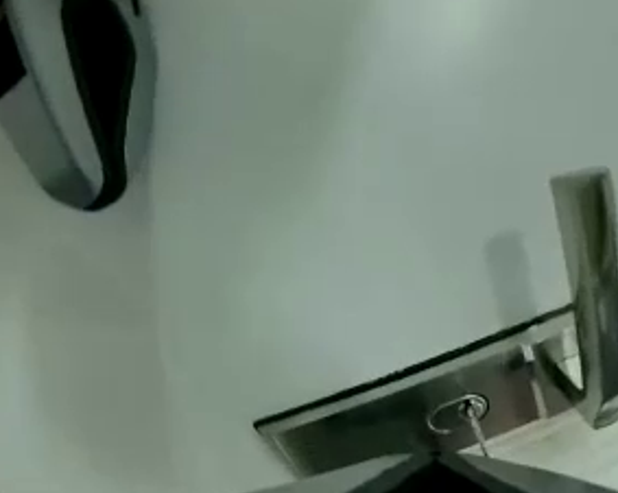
* **the keyhole seen at <459, 411> camera distance:** 16.4 cm.
* **less depth (pixel <472, 171> vs pixel <230, 284>):** Pixel <472, 171>.
* **camera depth of pixel <289, 147>:** 18.0 cm.
* **nearest to cam (pixel <201, 491>|pixel <243, 297>):** Pixel <243, 297>.
* **pixel <269, 116> depth estimate:** 18.0 cm.
